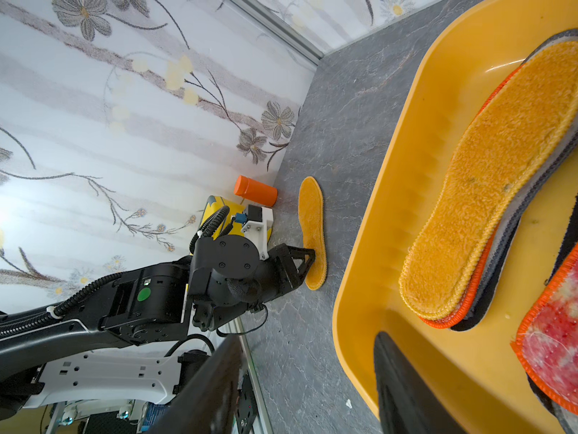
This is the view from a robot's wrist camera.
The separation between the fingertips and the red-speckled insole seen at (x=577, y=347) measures 18.1 centimetres.
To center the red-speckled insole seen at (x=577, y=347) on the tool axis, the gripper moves 16.9 centimetres right and 5.0 centimetres down.
